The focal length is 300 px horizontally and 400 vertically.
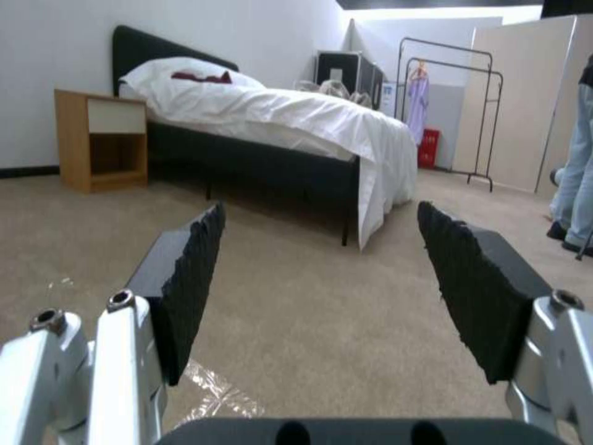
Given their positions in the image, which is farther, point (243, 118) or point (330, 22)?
point (330, 22)

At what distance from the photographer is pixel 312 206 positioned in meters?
2.16

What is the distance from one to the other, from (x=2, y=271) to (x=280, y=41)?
12.734ft

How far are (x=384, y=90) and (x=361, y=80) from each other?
1.359 feet

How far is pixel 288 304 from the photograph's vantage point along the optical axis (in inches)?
40.17

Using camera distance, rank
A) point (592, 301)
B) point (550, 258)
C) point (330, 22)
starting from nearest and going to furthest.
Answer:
point (592, 301) → point (550, 258) → point (330, 22)

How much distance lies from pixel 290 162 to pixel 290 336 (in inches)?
36.40

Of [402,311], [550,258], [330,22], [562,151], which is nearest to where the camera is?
[402,311]

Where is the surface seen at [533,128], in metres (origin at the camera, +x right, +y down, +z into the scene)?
(3.686, -1.084, 4.660)

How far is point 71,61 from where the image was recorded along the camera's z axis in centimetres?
203.3

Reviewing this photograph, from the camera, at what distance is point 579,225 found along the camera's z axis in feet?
6.48

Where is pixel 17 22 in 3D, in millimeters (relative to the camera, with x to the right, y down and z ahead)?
(-1655, -879, 1784)

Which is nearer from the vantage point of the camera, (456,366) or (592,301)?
(456,366)

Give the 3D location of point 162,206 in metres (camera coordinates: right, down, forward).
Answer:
(-0.781, -0.063, 1.744)

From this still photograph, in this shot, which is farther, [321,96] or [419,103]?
[419,103]

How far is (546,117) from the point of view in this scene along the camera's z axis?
456.7cm

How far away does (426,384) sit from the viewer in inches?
30.35

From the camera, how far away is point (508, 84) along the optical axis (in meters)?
4.75

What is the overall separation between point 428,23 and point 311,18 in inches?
90.91

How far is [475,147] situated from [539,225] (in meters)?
2.75

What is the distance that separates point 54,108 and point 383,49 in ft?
18.24

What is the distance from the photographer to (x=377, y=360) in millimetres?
831

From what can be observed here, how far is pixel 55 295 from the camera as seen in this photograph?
0.89 meters
